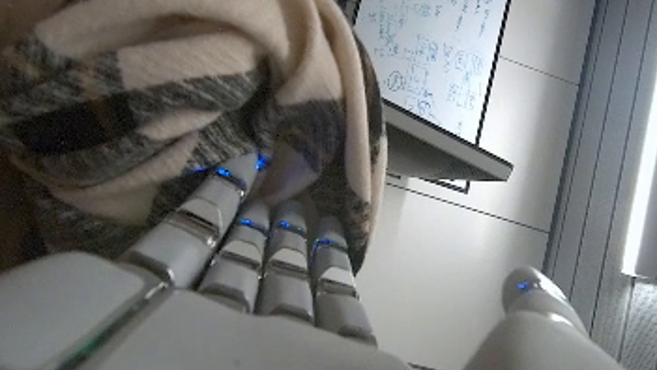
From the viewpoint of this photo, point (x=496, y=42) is 209 centimeters away.
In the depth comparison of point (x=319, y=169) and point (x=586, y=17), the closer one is point (x=319, y=169).
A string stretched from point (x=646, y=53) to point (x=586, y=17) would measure 57 centimeters.
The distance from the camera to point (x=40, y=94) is 14 centimeters.
